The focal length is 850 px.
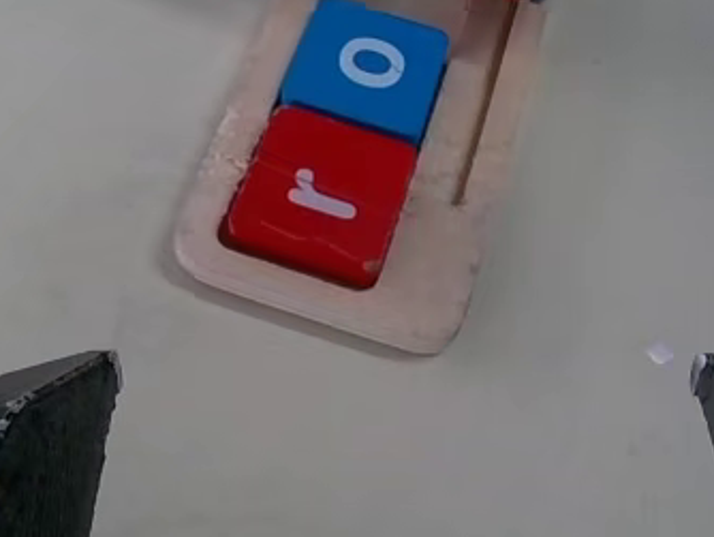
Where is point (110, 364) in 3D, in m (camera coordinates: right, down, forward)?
(-0.029, 0.011, 0.096)

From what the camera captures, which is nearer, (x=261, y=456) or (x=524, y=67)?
(x=261, y=456)

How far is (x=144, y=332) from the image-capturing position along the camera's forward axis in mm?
153

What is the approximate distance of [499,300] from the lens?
0.167 meters

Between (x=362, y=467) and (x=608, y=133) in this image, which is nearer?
(x=362, y=467)

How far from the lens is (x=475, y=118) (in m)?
0.183

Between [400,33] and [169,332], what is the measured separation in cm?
8.2

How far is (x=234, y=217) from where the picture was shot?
158mm

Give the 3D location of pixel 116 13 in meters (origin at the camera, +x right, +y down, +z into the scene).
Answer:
(-0.054, -0.057, 0.189)

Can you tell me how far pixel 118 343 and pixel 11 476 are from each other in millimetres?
84

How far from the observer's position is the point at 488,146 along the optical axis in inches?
7.06

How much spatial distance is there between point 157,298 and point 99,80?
0.054 metres

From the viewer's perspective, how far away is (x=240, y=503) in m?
0.141

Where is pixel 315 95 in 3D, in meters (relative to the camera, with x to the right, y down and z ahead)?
(-0.009, -0.035, 0.173)

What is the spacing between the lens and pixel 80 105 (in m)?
0.176

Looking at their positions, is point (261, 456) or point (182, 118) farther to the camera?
point (182, 118)

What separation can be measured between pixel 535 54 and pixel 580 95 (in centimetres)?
1.4

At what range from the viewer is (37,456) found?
0.074 metres

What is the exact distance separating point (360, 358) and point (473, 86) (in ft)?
0.224

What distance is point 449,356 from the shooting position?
16.0 centimetres
